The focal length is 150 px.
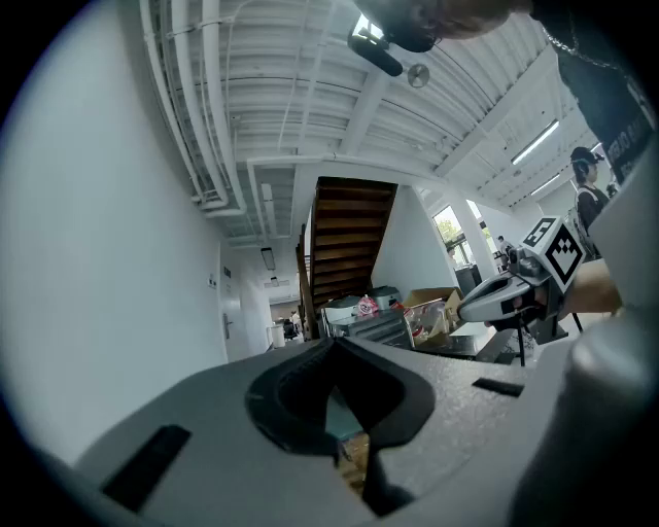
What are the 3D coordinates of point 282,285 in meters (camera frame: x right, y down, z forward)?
(-1.750, 0.866, 5.484)

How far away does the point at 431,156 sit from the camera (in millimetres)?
1828

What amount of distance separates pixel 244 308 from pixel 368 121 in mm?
3555

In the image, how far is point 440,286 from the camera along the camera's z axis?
1.84 m

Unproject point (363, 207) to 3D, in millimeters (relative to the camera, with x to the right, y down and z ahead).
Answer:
(505, -831, 2264)

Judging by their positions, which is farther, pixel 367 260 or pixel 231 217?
pixel 367 260

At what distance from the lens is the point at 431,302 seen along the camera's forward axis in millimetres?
1460

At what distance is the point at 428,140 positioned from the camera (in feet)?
5.09

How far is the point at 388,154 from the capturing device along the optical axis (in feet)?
5.83

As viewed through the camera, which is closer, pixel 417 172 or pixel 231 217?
pixel 417 172

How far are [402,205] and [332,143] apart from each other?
140.0 cm

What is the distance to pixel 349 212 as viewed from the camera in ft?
7.47

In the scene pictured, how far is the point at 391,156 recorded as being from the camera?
1.80 metres

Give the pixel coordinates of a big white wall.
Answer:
(104,257)

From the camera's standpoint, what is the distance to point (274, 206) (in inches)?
90.42

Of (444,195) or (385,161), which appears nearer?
(385,161)

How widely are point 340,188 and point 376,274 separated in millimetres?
1855

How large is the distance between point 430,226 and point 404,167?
873 mm
